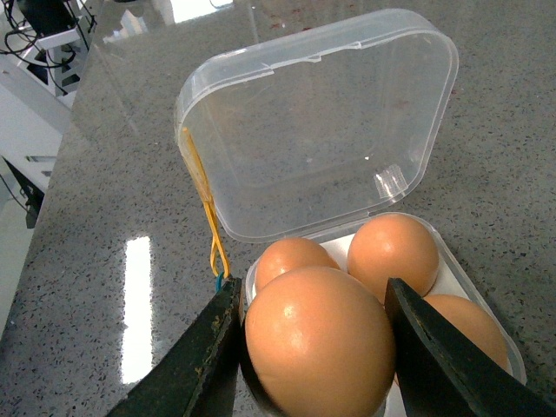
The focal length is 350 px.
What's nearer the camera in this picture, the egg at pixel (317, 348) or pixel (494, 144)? egg at pixel (317, 348)
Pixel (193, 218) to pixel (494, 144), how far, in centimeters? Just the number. 23.1
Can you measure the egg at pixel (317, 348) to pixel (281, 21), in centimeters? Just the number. 49.9
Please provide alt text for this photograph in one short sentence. A black gripper grasps a brown egg, with more eggs in an open plastic box behind it.
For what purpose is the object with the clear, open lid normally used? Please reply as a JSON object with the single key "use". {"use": "storing and protecting its contents"}
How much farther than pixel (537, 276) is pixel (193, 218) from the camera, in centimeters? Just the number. 7.1
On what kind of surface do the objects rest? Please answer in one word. Tabletop
